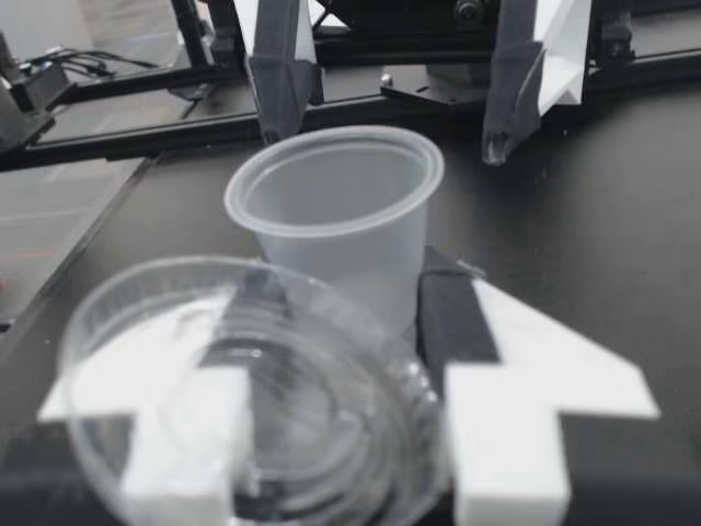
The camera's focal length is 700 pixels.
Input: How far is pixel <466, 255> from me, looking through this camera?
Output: Around 399 millimetres
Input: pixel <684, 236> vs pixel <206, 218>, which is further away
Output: Pixel <206, 218>
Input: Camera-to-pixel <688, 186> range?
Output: Around 413 millimetres
